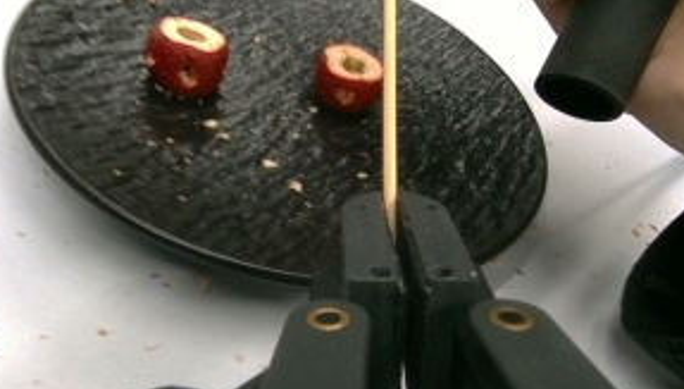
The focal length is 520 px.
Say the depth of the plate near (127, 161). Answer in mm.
156 millimeters
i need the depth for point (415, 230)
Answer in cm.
9.0 centimeters
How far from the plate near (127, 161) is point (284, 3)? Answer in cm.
14.0 centimeters
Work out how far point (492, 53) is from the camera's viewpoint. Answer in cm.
32.2 centimeters
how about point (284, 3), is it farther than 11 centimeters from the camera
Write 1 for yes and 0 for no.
1
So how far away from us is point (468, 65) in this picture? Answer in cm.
25.8 centimeters
